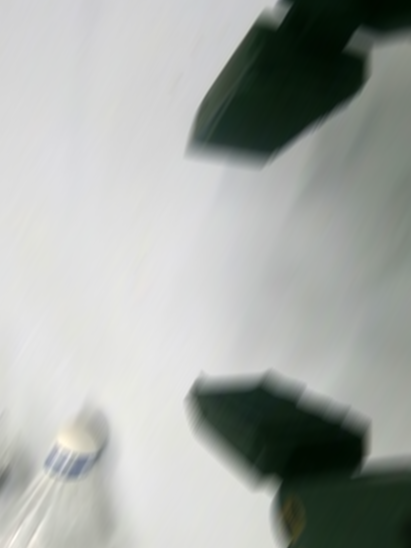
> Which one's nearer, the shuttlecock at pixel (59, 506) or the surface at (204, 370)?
the surface at (204, 370)
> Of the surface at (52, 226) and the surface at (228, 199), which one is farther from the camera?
the surface at (52, 226)
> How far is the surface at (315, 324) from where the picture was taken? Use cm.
roughly 12.0 centimetres
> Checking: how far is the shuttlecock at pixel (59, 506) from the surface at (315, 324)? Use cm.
roughly 16.7 centimetres
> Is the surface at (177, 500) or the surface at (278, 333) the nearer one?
the surface at (278, 333)
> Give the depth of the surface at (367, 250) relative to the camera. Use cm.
roughly 10.8 centimetres
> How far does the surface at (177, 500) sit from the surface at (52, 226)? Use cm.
roughly 16.0 centimetres
